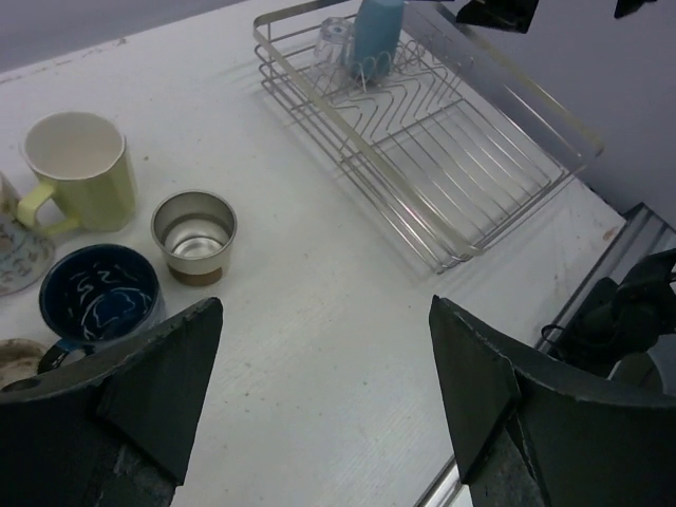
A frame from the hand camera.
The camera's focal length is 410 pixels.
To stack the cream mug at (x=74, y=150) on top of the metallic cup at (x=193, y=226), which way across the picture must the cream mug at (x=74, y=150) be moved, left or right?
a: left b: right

b

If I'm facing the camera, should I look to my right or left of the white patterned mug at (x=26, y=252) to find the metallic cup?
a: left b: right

a

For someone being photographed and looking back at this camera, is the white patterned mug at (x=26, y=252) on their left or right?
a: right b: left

a

